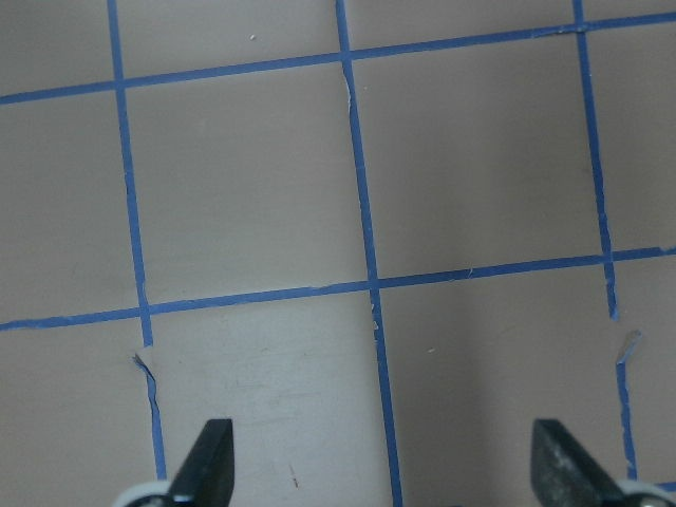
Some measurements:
viewer distance to pixel (82, 196):
50.7 cm
measured depth of pixel (49, 241):
50.7 cm
pixel (71, 211) z-depth:
50.7 cm
deeper of pixel (600, 128) and pixel (576, 489):
Pixel (600, 128)
